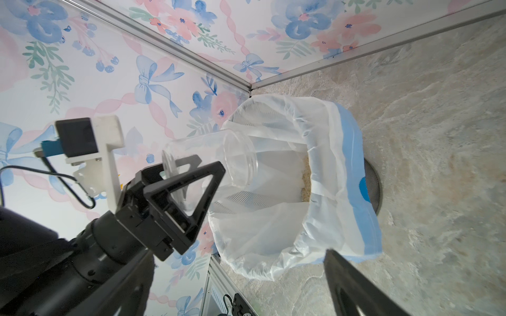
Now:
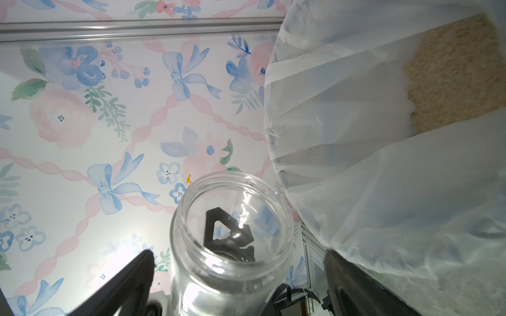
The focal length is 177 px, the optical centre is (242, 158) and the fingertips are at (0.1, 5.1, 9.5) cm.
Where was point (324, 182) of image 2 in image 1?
[237, 216]
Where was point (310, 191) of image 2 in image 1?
[226, 220]
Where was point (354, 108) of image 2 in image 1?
[270, 172]
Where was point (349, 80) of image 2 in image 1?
[272, 153]
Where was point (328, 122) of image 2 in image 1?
[254, 175]
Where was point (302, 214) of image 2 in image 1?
[215, 236]
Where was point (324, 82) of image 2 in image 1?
[258, 147]
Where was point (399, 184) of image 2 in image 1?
[279, 229]
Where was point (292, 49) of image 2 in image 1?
[243, 119]
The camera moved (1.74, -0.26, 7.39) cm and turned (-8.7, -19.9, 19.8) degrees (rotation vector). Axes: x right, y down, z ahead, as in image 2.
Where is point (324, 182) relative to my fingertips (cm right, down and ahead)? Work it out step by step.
Same point in image 1: (237, 216)
Lens distortion: small
Without the rotation = (237, 216) rotated by (8.7, 19.9, -19.8) degrees = (315, 178)
Shift in x = 315 - 324 = -9 px, too small to triangulate
Depth ≈ 24.5 cm
Right of the camera = (x - centre x) × depth / focal length = (324 - 242) × 24.5 / 177 = 11.4 cm
Down from the camera = (y - centre y) × depth / focal length = (182 - 158) × 24.5 / 177 = 3.3 cm
Offset = (right, down, depth) - fingertips = (11.4, 3.3, 24.5) - (0.1, 5.1, 9.5) = (11.3, -1.8, 15.0) cm
Would closing now pinch that exact spot? no
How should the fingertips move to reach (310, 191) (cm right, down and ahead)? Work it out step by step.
Same point in image 1: (226, 220)
Lens distortion: small
Without the rotation = (226, 220) rotated by (8.7, 19.9, -19.8) degrees = (305, 185)
Shift in y = 185 - 191 = -6 px, too small to triangulate
Depth ≈ 23.6 cm
Right of the camera ≈ 9.1 cm
Down from the camera ≈ 4.2 cm
Offset = (right, down, depth) - fingertips = (9.1, 4.2, 23.6) - (0.1, 5.1, 9.5) = (9.0, -0.9, 14.1) cm
Would closing now pinch that exact spot? no
